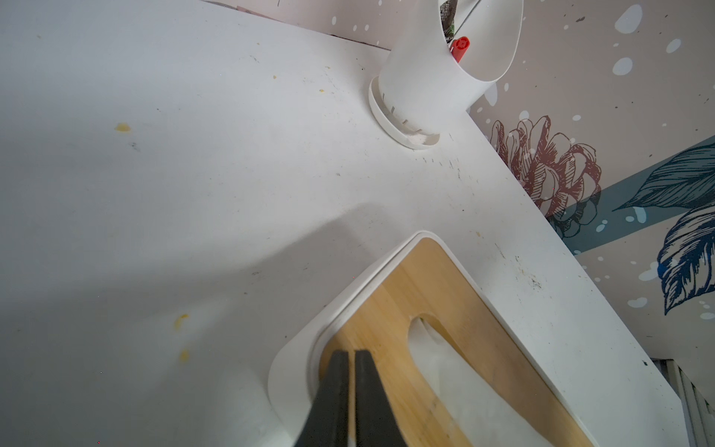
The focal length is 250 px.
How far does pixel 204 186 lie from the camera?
0.169 m

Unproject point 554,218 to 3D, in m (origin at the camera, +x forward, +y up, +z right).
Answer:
(0.530, 0.000, 0.426)

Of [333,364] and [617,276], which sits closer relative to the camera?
[333,364]

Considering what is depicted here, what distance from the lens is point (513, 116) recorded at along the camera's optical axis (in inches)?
21.02

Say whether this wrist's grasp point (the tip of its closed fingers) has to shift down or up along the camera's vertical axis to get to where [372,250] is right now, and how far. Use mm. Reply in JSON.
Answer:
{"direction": "up", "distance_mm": 25}

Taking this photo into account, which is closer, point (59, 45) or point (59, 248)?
point (59, 248)

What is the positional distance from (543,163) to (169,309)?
64.2 centimetres

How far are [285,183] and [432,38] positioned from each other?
0.189 meters

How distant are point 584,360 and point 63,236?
495mm

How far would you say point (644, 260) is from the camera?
0.451 meters

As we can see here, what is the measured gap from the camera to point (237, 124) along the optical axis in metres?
0.208

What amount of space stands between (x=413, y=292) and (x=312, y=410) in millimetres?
86

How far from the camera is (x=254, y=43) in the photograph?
0.270m

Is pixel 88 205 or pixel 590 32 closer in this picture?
pixel 88 205

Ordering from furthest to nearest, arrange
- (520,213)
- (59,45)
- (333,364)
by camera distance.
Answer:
(520,213), (59,45), (333,364)

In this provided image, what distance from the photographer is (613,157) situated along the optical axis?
0.444 meters

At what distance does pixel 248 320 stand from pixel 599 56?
2.086 feet

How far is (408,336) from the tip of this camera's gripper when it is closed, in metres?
0.042

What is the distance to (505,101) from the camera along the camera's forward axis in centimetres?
53.8

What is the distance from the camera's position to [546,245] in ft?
1.357

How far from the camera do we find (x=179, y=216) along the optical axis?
0.503 ft

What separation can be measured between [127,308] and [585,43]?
0.679 metres

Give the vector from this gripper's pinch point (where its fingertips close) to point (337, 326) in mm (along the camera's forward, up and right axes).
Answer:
(15, 6, -7)

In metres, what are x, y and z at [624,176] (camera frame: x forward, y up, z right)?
(0.441, 0.069, 0.478)

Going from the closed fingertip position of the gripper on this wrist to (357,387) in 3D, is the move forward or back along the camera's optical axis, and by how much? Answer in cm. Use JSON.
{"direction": "back", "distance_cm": 2.0}

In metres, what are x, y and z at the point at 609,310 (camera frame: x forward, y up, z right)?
(0.419, -0.144, 0.429)

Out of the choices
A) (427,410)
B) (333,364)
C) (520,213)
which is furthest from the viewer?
(520,213)
